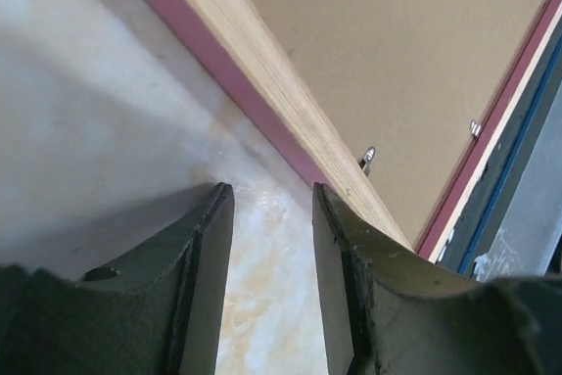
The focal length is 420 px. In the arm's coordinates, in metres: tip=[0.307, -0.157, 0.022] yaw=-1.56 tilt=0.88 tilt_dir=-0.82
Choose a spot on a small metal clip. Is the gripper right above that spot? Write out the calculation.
Small metal clip: pixel (368, 155)
Where the gripper would land: (244, 182)
Gap right in the image: about 0.071 m
Gap up in the image: about -0.006 m, after correcting for the viewing angle (in raw pixels, the point is above the landing spot)
Image right, in the arm's axes = (cos(yaw), sin(yaw)) = (cos(-1.56), sin(-1.56)) = (0.011, -1.000)
Image up, in the arm's axes = (-sin(yaw), cos(yaw)) = (1.000, 0.011)
Move = gap right * image right + gap up * image up = 0.071 * (0.011, -1.000) + (-0.006) * (1.000, 0.011) = (-0.005, -0.071) m
Goal = tip + move = (0.307, -0.157) + (-0.005, -0.071) = (0.302, -0.228) m
Length of the move = sqrt((-0.005)^2 + (-0.071)^2) = 0.071 m
Lined up (within 0.02 m)? 0.071 >= 0.02, so no
